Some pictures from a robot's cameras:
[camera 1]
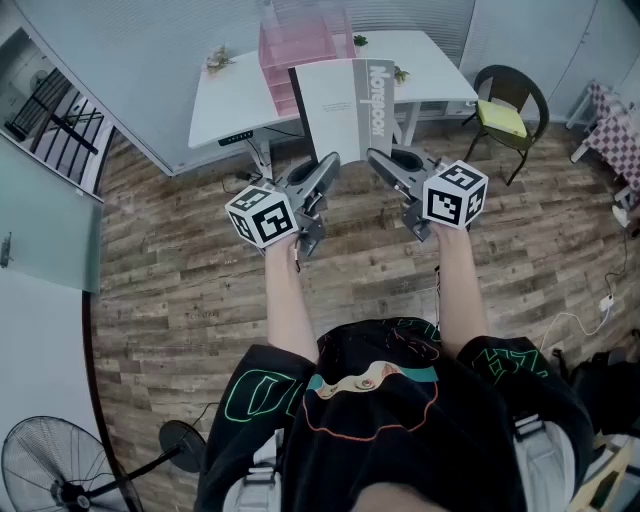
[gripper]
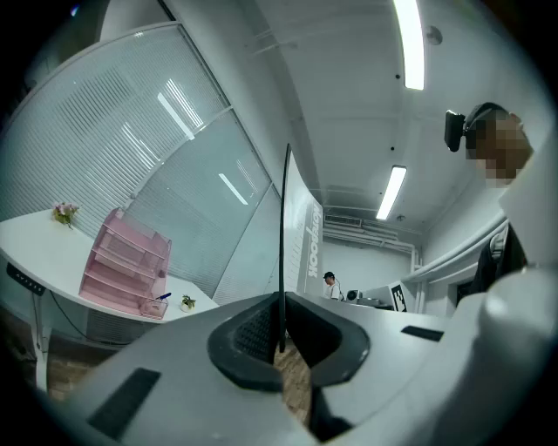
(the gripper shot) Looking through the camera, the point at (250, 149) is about 5ft away.
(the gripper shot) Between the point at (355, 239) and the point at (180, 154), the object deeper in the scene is the point at (355, 239).
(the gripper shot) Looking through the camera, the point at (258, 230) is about 6ft away.
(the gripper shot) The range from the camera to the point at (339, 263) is 10ft.
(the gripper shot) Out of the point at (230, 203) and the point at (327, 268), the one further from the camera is the point at (327, 268).
